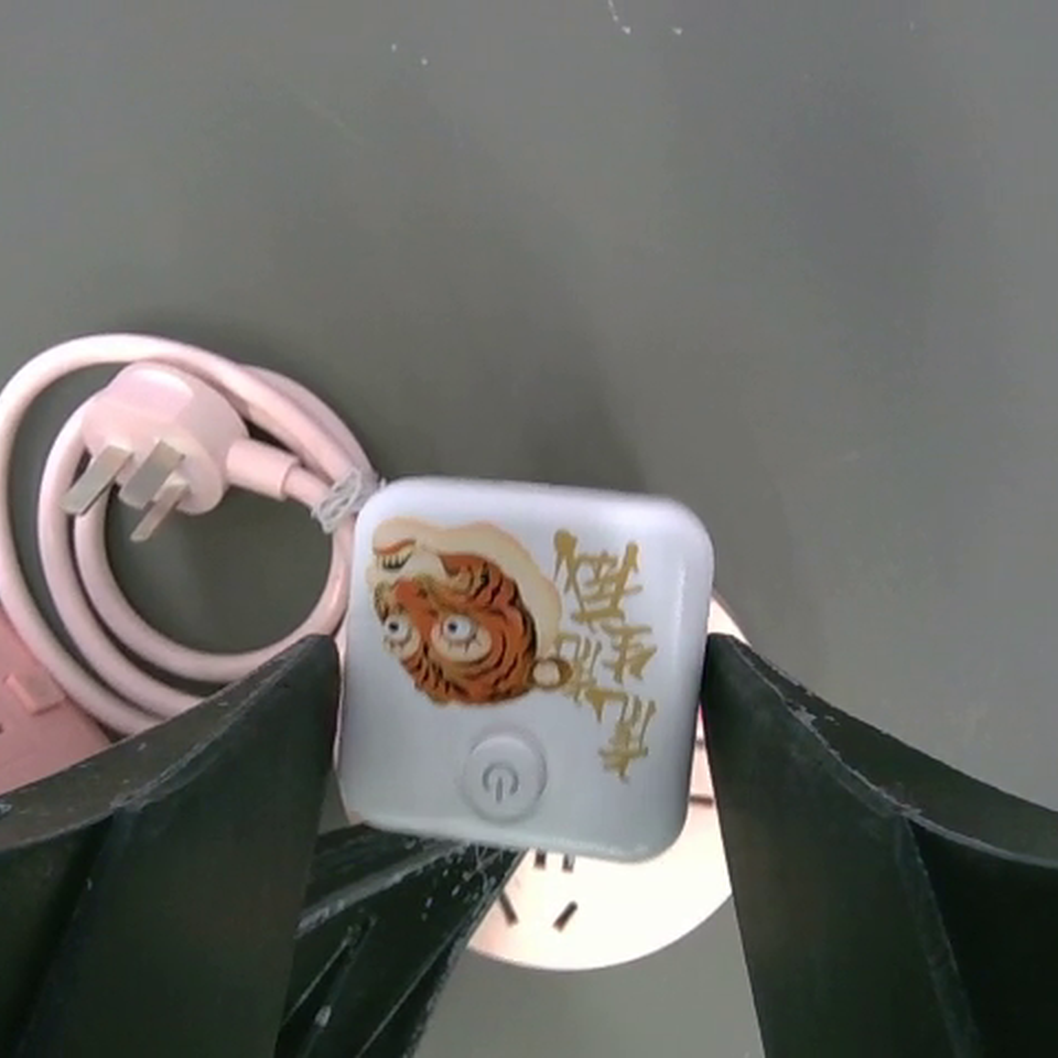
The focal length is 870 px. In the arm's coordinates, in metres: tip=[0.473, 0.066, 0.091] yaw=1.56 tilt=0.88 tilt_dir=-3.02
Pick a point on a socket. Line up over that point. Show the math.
Socket: at (571, 913)
Where the gripper would land: (518, 653)
Offset right in the image ~ 0.005 m
Offset up in the image ~ -0.066 m
Image right, in the arm's axes = (cos(yaw), sin(yaw)) = (cos(1.56), sin(1.56)) = (0.011, 1.000)
Image up, in the arm's axes = (-sin(yaw), cos(yaw)) = (-1.000, 0.011)
Move = offset right * image right + offset up * image up = 0.005 * (0.011, 1.000) + (-0.066) * (-1.000, 0.011) = (0.066, 0.004) m
Goal = tip + move = (0.473, 0.066) + (0.066, 0.004) = (0.539, 0.070) m
Distance to move = sqrt(0.066**2 + 0.004**2) = 0.066 m
Lined up to begin with (within 0.02 m)? 0.066 >= 0.02, so no
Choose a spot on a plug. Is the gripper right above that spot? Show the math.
Plug: at (159, 430)
Where the gripper would land: (518, 653)
Offset right in the image ~ -0.092 m
Offset up in the image ~ 0.044 m
Image right, in the arm's axes = (cos(yaw), sin(yaw)) = (cos(1.56), sin(1.56)) = (0.011, 1.000)
Image up, in the arm's axes = (-sin(yaw), cos(yaw)) = (-1.000, 0.011)
Move = offset right * image right + offset up * image up = -0.092 * (0.011, 1.000) + 0.044 * (-1.000, 0.011) = (-0.045, -0.092) m
Goal = tip + move = (0.473, 0.066) + (-0.045, -0.092) = (0.428, -0.026) m
Distance to move = sqrt((-0.045)**2 + (-0.092)**2) = 0.102 m
Lined up (within 0.02 m)? 0.102 >= 0.02, so no
